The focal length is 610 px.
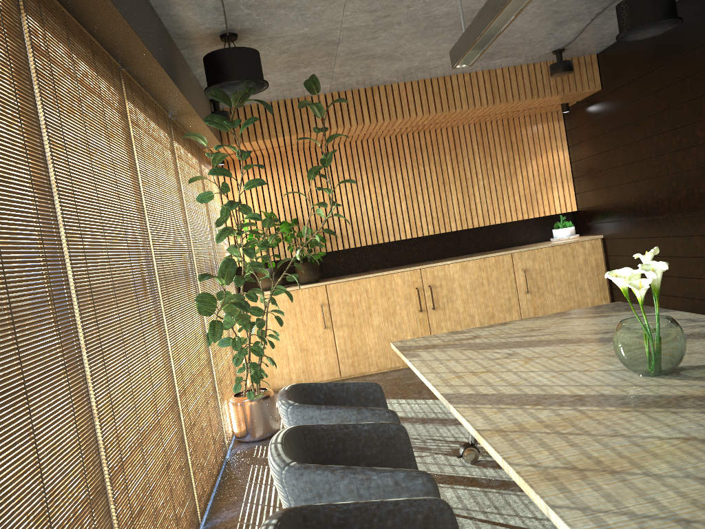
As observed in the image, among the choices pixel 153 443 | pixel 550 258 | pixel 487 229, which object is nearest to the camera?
pixel 153 443

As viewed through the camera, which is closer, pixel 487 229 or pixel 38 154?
pixel 38 154

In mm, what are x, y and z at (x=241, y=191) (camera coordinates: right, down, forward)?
(-1503, -991, 8251)

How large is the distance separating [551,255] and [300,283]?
3312 mm

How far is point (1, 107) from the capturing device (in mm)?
2157

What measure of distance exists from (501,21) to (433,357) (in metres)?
2.09

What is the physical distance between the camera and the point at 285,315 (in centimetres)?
774

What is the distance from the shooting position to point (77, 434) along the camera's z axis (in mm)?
2325

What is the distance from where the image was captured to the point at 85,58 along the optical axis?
323cm

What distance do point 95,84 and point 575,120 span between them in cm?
671

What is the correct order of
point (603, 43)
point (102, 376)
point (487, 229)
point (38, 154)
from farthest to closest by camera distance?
point (487, 229), point (603, 43), point (102, 376), point (38, 154)

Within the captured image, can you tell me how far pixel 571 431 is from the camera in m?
2.17

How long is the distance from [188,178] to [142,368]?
9.57ft

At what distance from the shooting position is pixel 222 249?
7.49 metres

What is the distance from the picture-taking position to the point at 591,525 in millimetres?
1515

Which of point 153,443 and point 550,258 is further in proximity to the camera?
point 550,258

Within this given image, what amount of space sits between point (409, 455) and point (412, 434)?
2419 mm

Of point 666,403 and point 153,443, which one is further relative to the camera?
point 153,443

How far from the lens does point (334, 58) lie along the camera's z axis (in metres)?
5.89

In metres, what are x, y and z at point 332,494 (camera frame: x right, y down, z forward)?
(-0.07, 0.86, 2.28)

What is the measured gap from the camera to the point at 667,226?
260 inches

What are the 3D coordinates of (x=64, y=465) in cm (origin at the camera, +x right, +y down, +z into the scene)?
(-103, 72, 217)

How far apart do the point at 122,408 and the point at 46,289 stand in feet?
2.43
